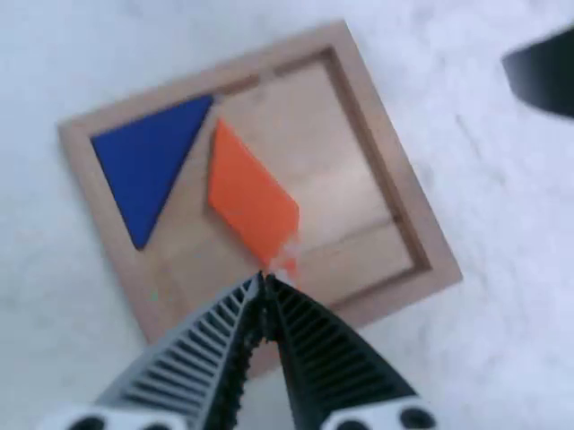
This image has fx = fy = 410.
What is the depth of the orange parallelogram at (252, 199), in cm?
15.1
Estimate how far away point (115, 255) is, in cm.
14.4
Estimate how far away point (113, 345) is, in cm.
14.7
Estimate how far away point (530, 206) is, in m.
0.155
